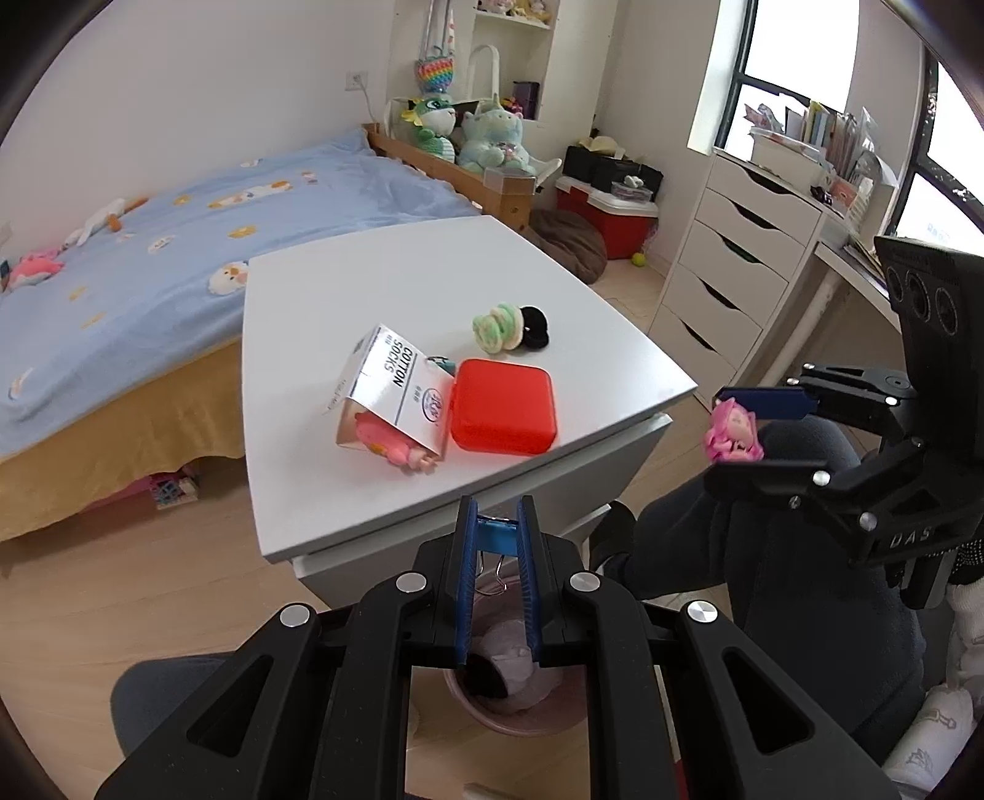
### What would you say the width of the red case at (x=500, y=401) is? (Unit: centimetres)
6 cm, roughly.

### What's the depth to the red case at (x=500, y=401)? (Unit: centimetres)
Estimated at 23 cm.

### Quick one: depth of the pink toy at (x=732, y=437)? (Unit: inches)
The camera is 6 in from the pink toy at (x=732, y=437).

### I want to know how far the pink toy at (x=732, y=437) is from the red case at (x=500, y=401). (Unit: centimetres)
Roughly 13 cm.

